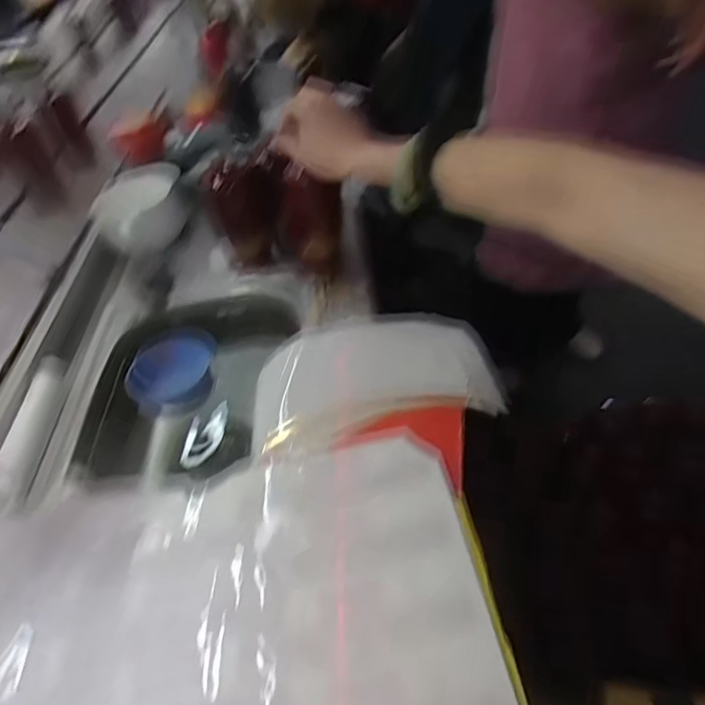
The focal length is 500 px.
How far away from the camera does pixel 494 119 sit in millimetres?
1211

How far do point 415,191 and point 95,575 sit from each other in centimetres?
48.2

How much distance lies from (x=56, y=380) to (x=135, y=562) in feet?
0.961

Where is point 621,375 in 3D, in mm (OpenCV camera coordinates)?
(794, 68, 1470)

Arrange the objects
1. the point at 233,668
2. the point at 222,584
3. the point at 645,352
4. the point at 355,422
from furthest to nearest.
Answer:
the point at 645,352, the point at 355,422, the point at 222,584, the point at 233,668

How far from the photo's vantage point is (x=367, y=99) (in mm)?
1281

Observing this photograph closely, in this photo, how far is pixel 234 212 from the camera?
72.1 cm

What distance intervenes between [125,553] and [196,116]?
992 mm

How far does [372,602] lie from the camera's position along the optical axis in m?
0.415

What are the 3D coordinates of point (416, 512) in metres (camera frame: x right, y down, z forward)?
(0.060, 0.150, 0.468)

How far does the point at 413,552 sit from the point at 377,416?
15.8 cm

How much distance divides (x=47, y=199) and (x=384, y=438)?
93.6 cm

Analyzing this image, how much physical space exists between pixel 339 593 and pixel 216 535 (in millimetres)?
135

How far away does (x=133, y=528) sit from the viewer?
48.8cm

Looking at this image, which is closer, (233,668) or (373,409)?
(233,668)

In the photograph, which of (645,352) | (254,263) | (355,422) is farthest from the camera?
(645,352)

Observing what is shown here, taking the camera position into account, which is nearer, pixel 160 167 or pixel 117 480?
pixel 117 480

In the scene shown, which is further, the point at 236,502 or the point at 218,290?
the point at 218,290

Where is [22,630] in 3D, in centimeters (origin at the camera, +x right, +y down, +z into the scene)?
(-28.3, 23.8, 42.8)

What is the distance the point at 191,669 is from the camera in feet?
1.322

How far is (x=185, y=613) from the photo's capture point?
0.431 meters

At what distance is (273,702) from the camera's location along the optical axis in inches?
14.75

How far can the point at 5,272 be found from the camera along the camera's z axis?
30.36 inches
